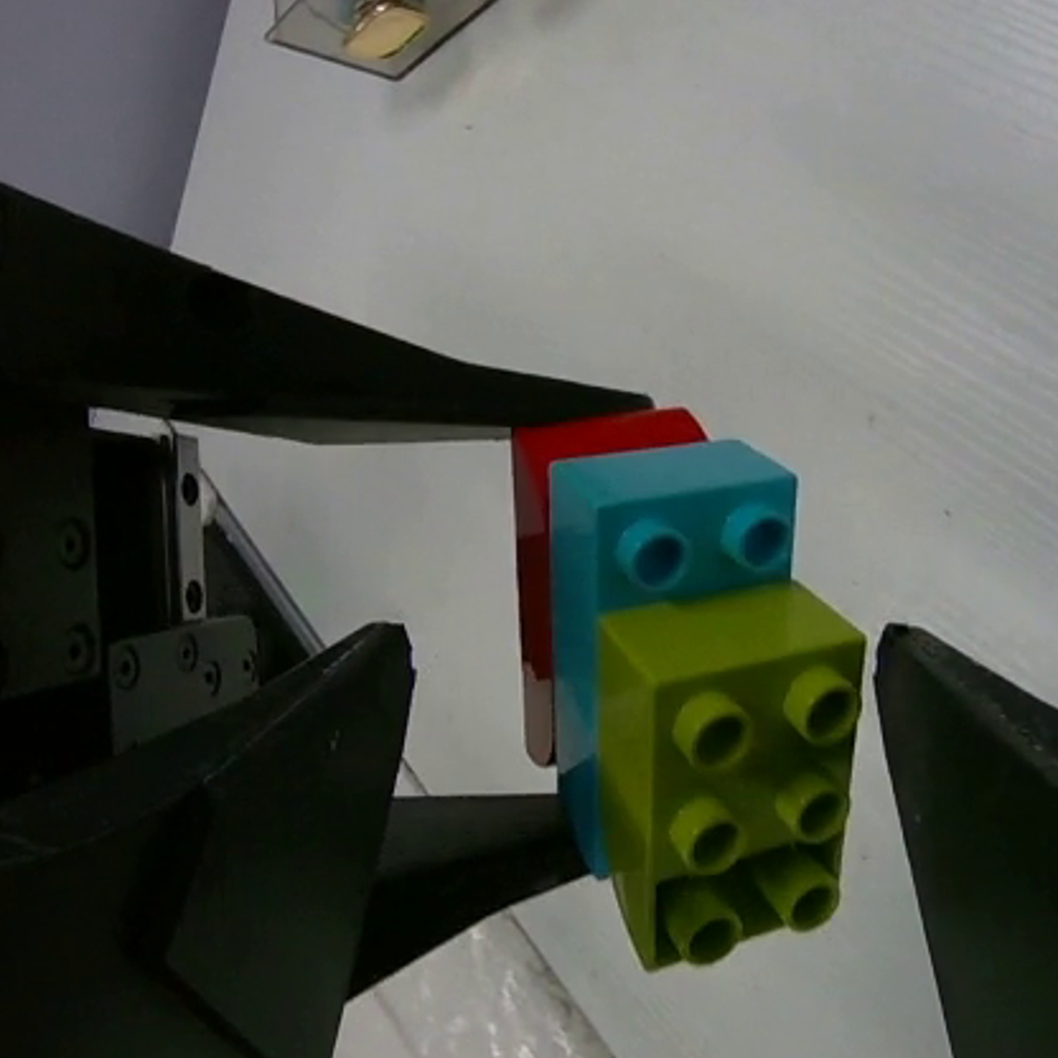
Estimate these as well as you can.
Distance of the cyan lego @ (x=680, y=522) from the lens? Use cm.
13.7 cm.
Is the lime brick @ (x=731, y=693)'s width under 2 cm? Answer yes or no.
No.
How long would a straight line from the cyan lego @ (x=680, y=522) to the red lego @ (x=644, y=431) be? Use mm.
34 mm.
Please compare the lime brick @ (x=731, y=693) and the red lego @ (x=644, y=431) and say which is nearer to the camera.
The lime brick.
